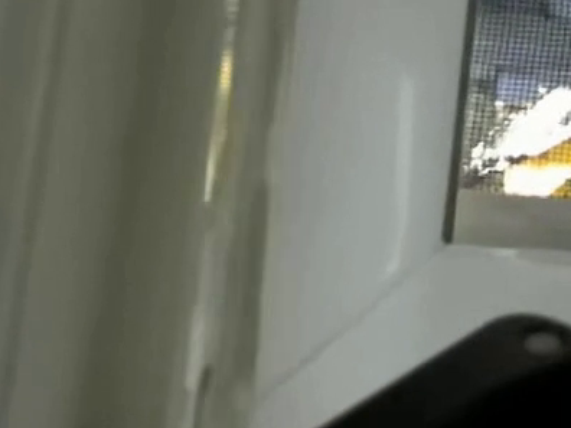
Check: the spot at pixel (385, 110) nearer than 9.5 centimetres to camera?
No.

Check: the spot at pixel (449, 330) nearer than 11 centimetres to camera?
No.

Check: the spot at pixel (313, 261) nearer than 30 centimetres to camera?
Yes.

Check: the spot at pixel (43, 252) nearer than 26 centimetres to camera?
Yes.

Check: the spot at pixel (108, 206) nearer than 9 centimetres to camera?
No.

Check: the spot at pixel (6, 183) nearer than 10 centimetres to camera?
No.

